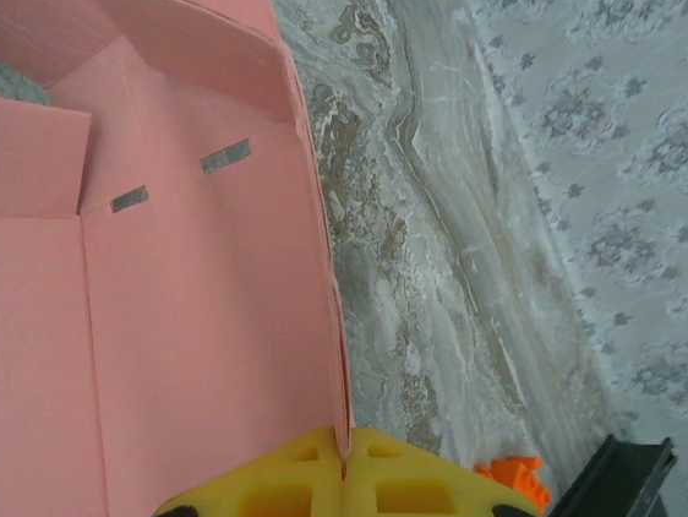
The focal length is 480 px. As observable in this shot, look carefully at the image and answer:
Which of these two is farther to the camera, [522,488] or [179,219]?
[522,488]

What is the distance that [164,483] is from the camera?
0.144 m

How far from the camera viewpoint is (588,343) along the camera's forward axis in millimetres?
424

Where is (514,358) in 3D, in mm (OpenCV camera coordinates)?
(116, 68, 323)

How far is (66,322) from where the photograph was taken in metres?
0.156

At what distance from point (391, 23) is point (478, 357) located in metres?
0.226

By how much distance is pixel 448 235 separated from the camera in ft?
1.011

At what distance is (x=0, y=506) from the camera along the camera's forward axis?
0.430 feet

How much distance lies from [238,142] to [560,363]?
1.028 feet

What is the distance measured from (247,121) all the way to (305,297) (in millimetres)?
52

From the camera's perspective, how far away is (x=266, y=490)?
2.78 inches

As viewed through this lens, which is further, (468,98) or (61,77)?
(468,98)

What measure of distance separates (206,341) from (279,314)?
0.028 metres

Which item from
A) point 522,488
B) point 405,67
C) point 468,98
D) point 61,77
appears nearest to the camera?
point 61,77

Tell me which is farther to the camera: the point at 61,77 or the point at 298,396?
the point at 61,77

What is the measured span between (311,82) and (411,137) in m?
0.077

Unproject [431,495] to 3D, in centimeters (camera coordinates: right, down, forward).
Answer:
(1.3, 3.6, 7.1)

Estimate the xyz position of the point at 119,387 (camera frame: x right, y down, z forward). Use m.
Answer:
(-0.074, 0.043, 0.155)

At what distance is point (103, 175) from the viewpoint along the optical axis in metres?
0.162

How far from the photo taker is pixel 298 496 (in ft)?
0.232

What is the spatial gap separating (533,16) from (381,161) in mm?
217

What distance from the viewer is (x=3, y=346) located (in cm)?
14.0

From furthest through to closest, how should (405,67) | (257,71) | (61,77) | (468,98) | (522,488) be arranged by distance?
(468,98) → (405,67) → (522,488) → (61,77) → (257,71)
